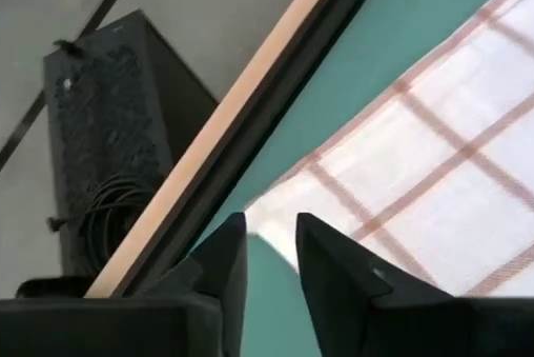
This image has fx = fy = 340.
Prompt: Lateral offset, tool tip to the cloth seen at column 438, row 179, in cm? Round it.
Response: 10 cm to the right

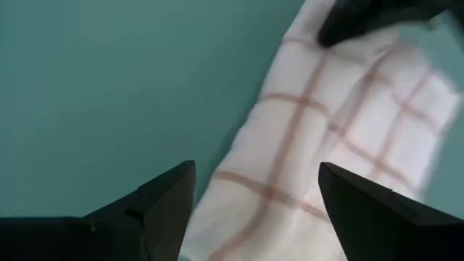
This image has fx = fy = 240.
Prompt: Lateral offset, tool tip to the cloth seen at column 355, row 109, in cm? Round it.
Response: 11 cm to the right

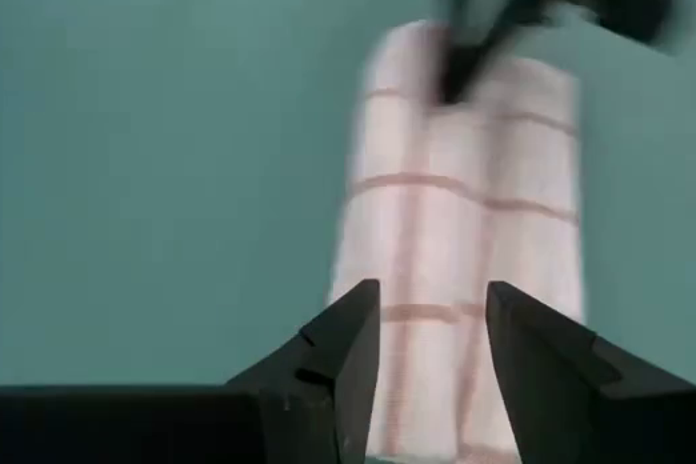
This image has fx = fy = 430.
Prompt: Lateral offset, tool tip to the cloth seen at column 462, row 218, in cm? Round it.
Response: 3 cm to the right

